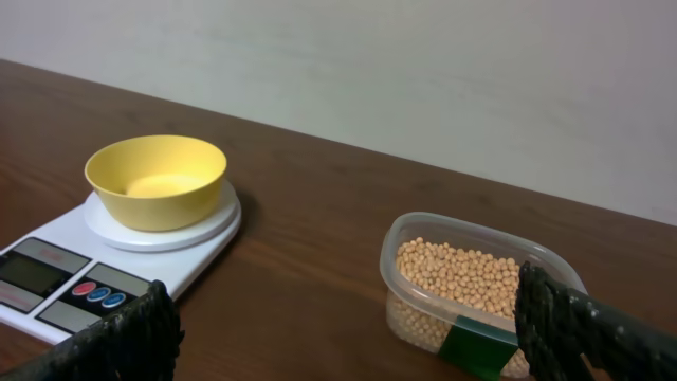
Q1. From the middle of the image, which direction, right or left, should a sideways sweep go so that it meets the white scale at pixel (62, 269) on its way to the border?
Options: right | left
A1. left

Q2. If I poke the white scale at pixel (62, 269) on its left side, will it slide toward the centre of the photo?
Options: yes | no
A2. yes

